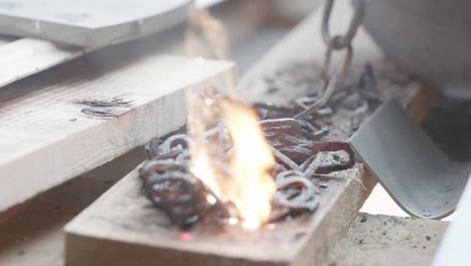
[INFO] the chain loop at x=345, y=62 camera distance: 136.7 cm
[INFO] range to the debris on wood at x=105, y=107: 108.2 cm
[INFO] which farther the point at x=88, y=139 vs the point at x=175, y=64: the point at x=175, y=64
[INFO] sensor-to-point at x=48, y=99 distance: 110.2 cm
[INFO] the point at x=93, y=101 distance from lens: 110.1 cm
